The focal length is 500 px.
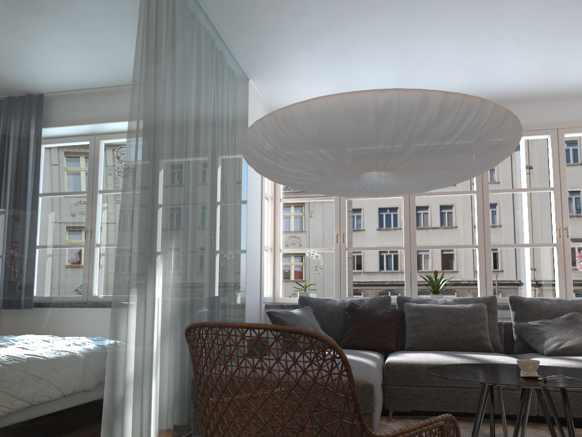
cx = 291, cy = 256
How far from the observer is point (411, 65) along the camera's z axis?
4191 millimetres

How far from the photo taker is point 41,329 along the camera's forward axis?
6.02 ft

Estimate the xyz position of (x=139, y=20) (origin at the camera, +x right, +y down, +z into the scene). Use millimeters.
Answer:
(-776, -1205, 2575)

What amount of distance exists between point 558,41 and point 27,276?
3.98 meters

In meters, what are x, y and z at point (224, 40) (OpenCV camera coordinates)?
(-0.50, -1.64, 3.82)

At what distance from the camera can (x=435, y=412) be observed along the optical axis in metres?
3.76

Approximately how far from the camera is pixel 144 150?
2.60 meters

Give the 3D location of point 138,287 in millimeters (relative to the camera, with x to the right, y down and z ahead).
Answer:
(-764, 154, 2515)

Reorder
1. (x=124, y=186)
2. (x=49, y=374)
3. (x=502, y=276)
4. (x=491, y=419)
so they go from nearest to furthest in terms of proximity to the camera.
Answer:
1. (x=49, y=374)
2. (x=491, y=419)
3. (x=124, y=186)
4. (x=502, y=276)

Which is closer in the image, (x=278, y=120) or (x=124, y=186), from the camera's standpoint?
(x=278, y=120)

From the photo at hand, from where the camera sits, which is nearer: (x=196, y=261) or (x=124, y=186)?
(x=124, y=186)

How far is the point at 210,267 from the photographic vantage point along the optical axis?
348cm

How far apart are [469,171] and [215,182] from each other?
1.78 meters

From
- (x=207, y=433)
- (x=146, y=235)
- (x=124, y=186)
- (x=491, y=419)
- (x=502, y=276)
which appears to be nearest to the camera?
(x=207, y=433)

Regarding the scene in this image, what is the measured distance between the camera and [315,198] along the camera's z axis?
521cm

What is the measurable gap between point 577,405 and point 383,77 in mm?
2973

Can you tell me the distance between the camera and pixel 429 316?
4059mm

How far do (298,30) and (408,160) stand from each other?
185 cm

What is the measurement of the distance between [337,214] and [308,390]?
13.1ft

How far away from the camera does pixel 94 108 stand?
2.18 metres

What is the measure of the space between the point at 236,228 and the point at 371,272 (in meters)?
58.0

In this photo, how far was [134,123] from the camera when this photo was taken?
2512mm
